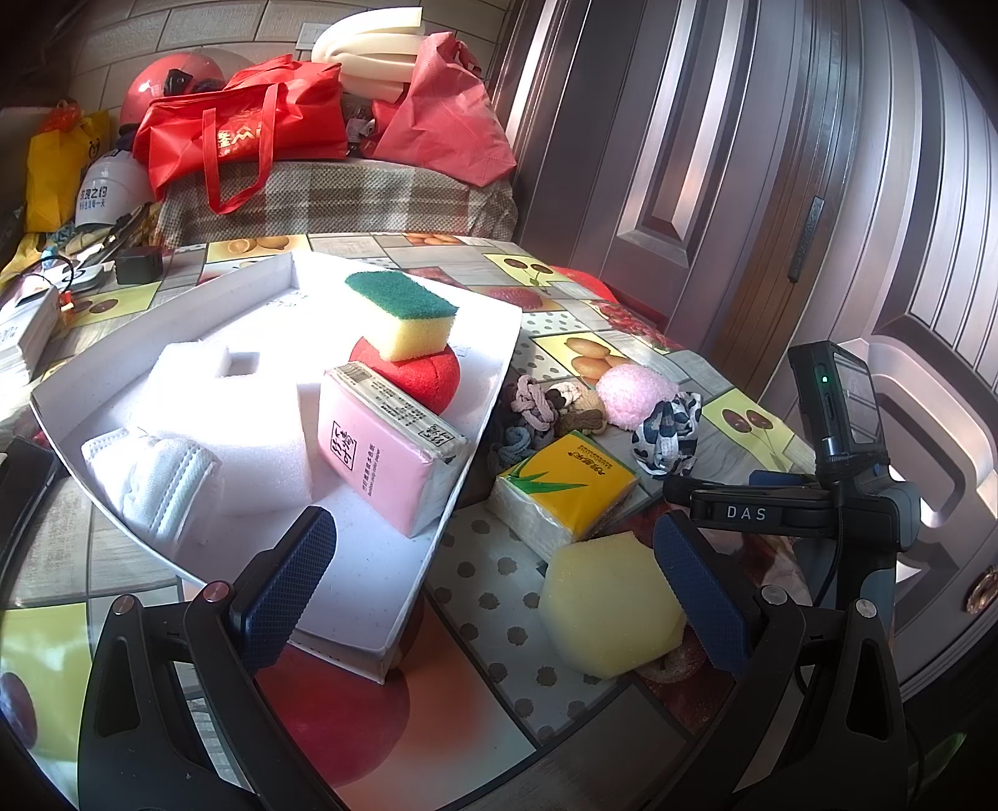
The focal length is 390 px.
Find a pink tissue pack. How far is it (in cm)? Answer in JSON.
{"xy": [393, 448], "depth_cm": 14.8}
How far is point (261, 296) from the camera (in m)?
0.31
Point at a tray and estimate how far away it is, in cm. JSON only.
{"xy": [275, 314], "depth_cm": 29.8}
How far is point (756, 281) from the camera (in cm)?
46.7
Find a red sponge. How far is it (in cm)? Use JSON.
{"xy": [431, 378], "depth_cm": 20.2}
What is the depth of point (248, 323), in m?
0.28
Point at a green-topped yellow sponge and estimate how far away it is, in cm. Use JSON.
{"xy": [406, 322], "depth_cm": 17.8}
